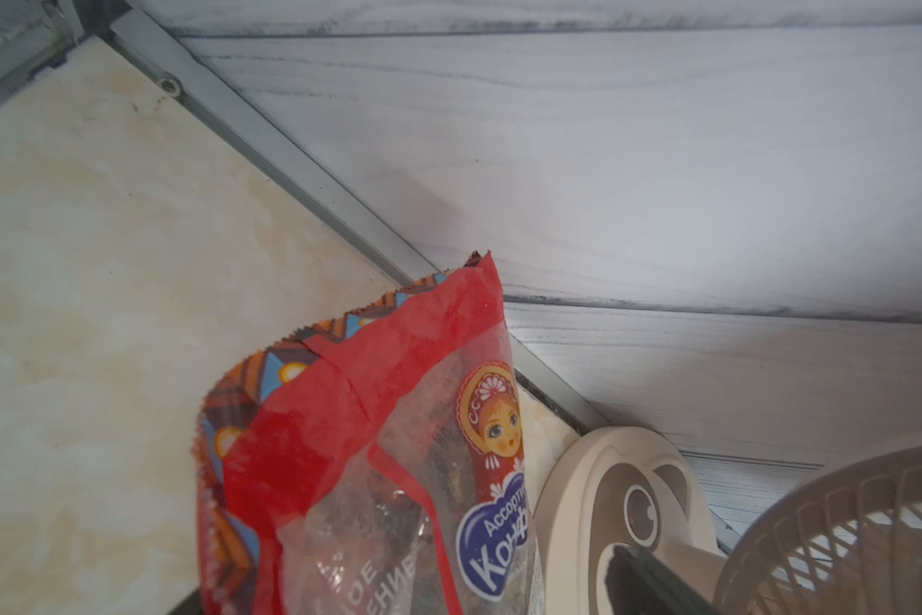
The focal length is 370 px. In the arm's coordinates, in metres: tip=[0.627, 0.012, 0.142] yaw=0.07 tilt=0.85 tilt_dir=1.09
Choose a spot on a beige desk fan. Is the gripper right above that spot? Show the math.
Beige desk fan: pixel (828, 582)
Spot straight below the gripper: (310, 482)
Error right in the picture ≈ 0.176 m
Error up in the picture ≈ -0.032 m
Picture right, in the arm's axes = (cos(yaw), sin(yaw)) = (cos(0.07), sin(0.07)) = (0.998, 0.070)
Picture up, in the arm's axes = (-sin(yaw), cos(yaw)) = (-0.070, 0.998)
Move = error right × picture right + error up × picture up = 0.176 × (0.998, 0.070) + (-0.032) × (-0.070, 0.998) = (0.178, -0.020) m
Goal = tip + move = (0.627, 0.012) + (0.178, -0.020) = (0.805, -0.008) m
Length of the move = √(0.178² + (-0.020)²) = 0.179 m
Lined up (within 0.02 m)? 0.179 ≥ 0.02, so no
